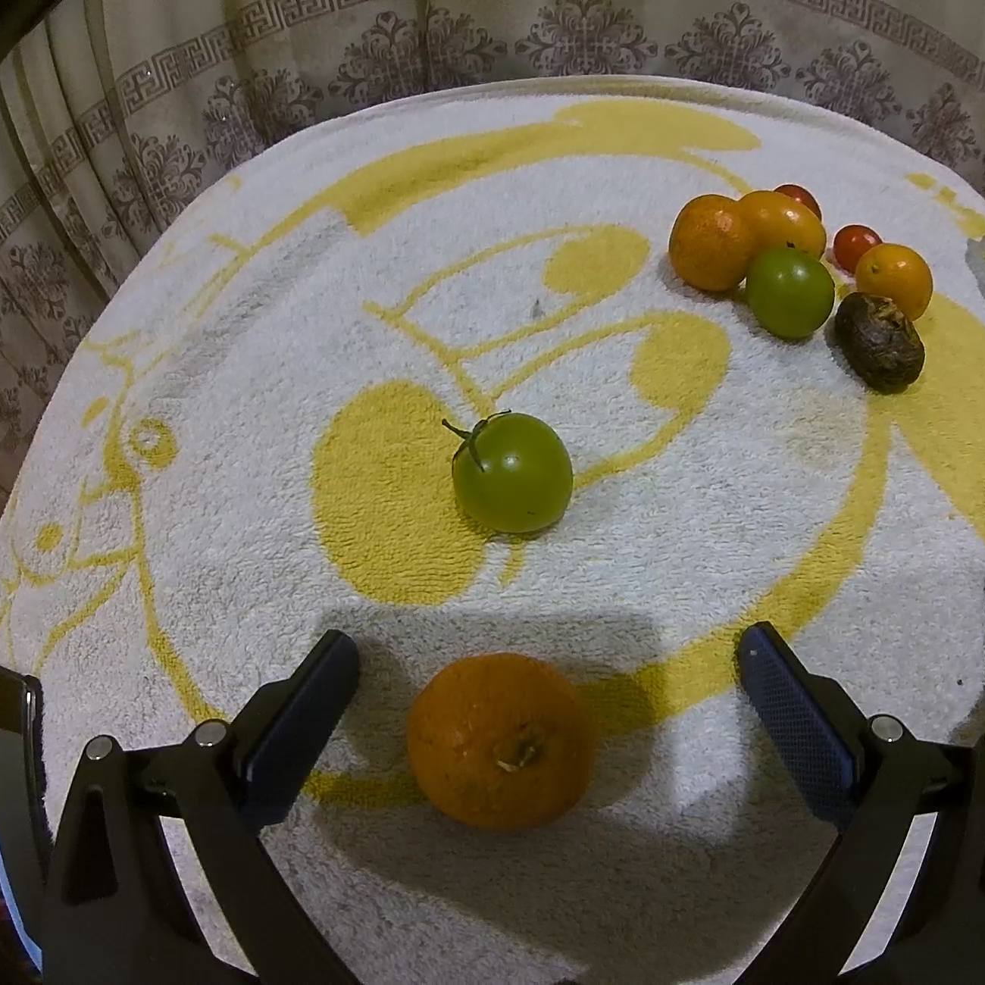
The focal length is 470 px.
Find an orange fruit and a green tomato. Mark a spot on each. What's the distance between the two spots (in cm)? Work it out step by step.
Orange fruit: at (503, 740), depth ≈ 7.6 cm
Green tomato: at (511, 467), depth ≈ 10.6 cm
Offset across the image ≈ 5.1 cm
Depth offset = 10.6 - 7.6 = 3.0 cm
Distance = sqrt(offset across the image^2 + depth offset^2) = sqrt(5.1^2 + 3.0^2) = 5.9 cm
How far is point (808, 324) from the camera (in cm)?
13.7
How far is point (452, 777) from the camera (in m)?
0.075
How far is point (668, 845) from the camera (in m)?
0.085
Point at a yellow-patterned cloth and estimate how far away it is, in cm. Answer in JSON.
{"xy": [233, 483], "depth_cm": 13.2}
